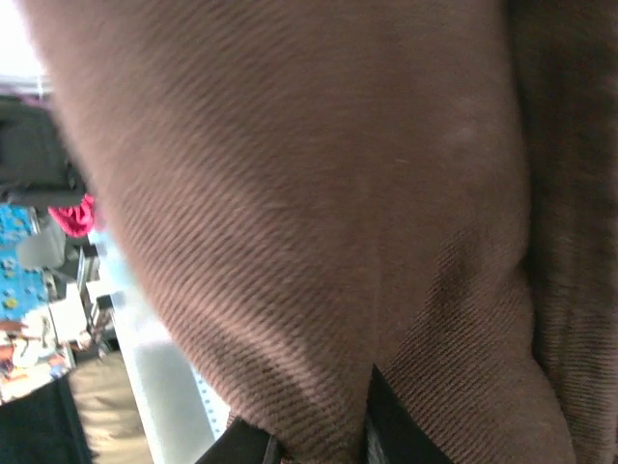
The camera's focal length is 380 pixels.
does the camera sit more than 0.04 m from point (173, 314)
Yes

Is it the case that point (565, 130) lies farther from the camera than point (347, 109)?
Yes

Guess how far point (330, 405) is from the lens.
About 0.065 m

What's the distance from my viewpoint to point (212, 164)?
About 0.063 m

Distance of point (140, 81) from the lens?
About 0.062 m

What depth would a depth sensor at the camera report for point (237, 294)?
About 0.064 m

